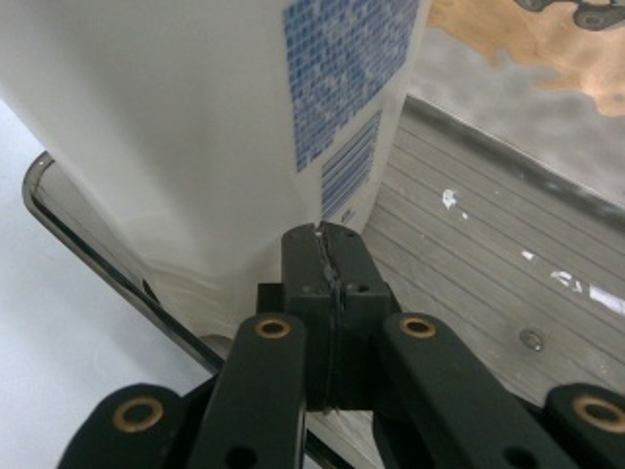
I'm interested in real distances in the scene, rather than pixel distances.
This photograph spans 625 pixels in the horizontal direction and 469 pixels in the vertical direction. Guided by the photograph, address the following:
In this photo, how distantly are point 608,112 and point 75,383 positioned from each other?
0.214 meters

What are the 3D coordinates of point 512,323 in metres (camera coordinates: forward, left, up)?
(0.161, -0.073, -0.033)

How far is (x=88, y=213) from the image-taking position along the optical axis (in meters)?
0.095

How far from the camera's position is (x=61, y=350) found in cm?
15.1

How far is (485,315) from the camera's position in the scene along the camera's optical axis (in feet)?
0.532

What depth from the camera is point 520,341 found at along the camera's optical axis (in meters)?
0.158

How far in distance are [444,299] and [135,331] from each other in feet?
0.385

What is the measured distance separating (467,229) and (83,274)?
15.7 centimetres

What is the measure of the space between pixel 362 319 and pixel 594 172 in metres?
0.151

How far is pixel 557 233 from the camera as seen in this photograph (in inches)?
7.00

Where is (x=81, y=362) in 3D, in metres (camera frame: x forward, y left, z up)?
(0.150, 0.085, -0.047)

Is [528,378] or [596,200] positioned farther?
[596,200]

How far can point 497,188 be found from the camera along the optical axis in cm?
18.6

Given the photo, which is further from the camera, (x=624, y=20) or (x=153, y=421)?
(x=624, y=20)

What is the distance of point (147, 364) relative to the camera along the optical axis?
0.493 feet

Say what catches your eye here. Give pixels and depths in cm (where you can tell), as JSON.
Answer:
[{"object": "tray", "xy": [493, 225], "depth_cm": 17.9}, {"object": "bottle", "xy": [190, 126]}]

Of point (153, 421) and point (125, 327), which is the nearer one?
point (153, 421)

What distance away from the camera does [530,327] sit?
0.161m
